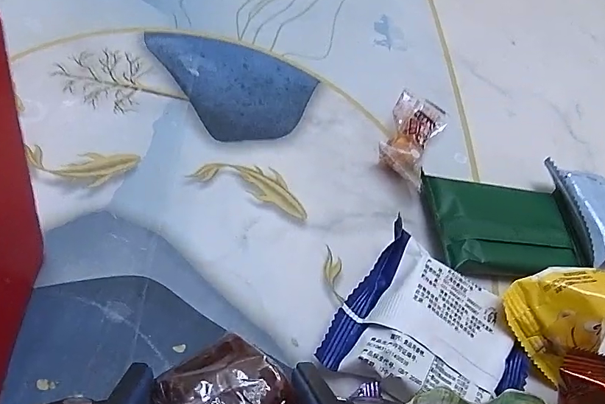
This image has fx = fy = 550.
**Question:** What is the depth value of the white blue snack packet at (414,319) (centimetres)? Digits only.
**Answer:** 18.3

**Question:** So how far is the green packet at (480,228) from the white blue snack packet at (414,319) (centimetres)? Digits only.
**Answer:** 7.0

